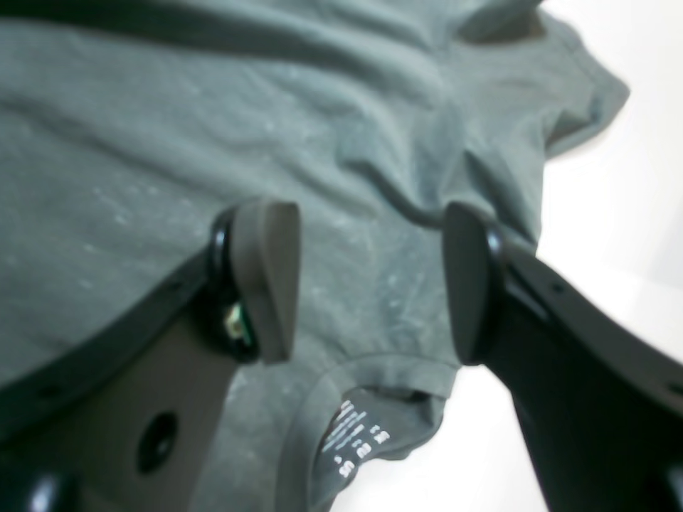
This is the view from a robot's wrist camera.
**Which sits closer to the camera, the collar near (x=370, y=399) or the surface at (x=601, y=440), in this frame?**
That's the surface at (x=601, y=440).

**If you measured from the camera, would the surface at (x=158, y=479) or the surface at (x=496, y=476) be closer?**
The surface at (x=158, y=479) is in front.

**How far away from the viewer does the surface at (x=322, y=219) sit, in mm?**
Around 248mm.

